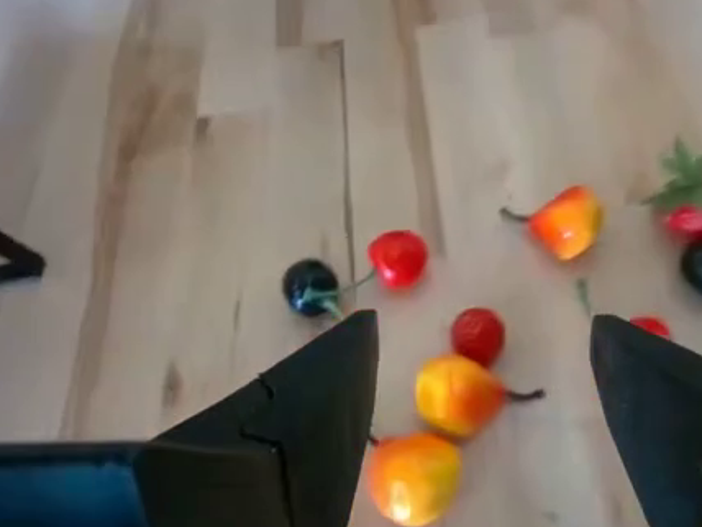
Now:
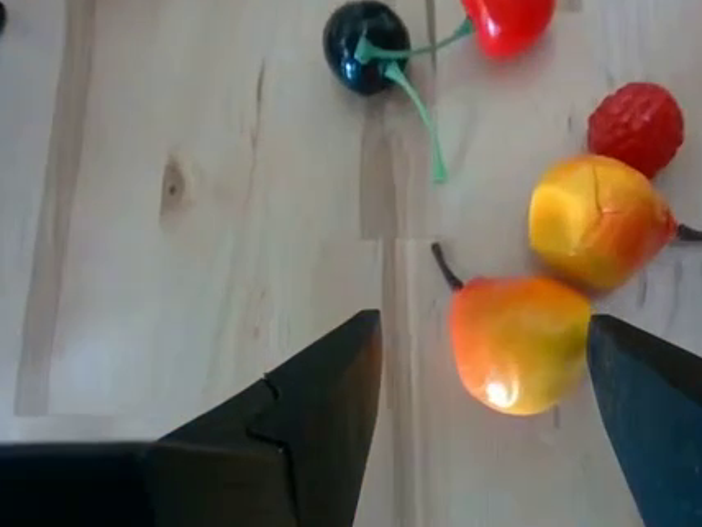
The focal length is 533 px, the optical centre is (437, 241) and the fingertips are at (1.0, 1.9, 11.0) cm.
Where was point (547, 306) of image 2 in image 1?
[427, 452]
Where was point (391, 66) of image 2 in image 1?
[326, 300]
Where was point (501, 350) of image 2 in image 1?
[400, 483]
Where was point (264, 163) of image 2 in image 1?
[240, 365]
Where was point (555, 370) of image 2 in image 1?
[435, 492]
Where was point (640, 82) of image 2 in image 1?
[475, 307]
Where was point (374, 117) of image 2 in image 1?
[316, 330]
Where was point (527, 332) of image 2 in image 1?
[416, 469]
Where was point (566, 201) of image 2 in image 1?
[434, 385]
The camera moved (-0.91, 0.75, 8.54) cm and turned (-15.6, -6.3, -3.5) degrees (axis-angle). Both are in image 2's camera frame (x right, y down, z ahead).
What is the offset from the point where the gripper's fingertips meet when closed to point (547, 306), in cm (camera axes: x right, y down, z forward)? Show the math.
Same point in image 1: (427, 452)
Lens distortion: small
With the camera's turn undone = (427, 452) rotated by (15.6, 6.3, 3.5) degrees = (477, 298)
Parallax in x = 477 - 547 = -70 px
Pixels from centre = 477 - 437 = 40 px
Depth = (focal length · move right - pixels from centre · move ahead) / parallax = (533 · (-0.91) - 40 · 8.54) / (-70) = (-485.03 - 341.6) / (-70) = -826.63 / (-70) = 11.8 cm
Right of the camera = (x - centre x) · depth / focal length = (547 - 437) · 11.8 / 533 = 2.4 cm
Down from the camera = (y - centre y) · depth / focal length = (306 - 241) · 11.8 / 533 = 1.4 cm
Offset = (right, down, depth) - fingertips = (2.4, 1.4, 11.8) - (1.0, 1.9, 11.0) = (1.4, -0.5, 0.8) cm
If I closed now, would that point be between the fingertips? maybe
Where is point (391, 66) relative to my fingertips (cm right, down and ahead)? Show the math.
Same point in image 1: (326, 300)
Lens distortion: small
With the camera's turn undone = (326, 300) rotated by (15.6, 6.3, 3.5) degrees = (387, 149)
Parallax in y = 149 - 66 = 83 px
Pixels from centre = 149 - 241 = -92 px
Depth = (focal length · move down - pixels from centre · move ahead) / parallax = (533 · 0.75 - (-92) · 8.54) / 83 = (399.75 - (-785.68)) / 83 = 1185.43 / 83 = 14.3 cm
Right of the camera = (x - centre x) · depth / focal length = (391 - 437) · 14.3 / 533 = -1.2 cm
Down from the camera = (y - centre y) · depth / focal length = (66 - 241) · 14.3 / 533 = -4.7 cm
Offset = (right, down, depth) - fingertips = (-1.2, -4.7, 14.3) - (1.0, 1.9, 11.0) = (-2.2, -6.6, 3.3) cm
If I closed now, would that point be between the fingertips? no
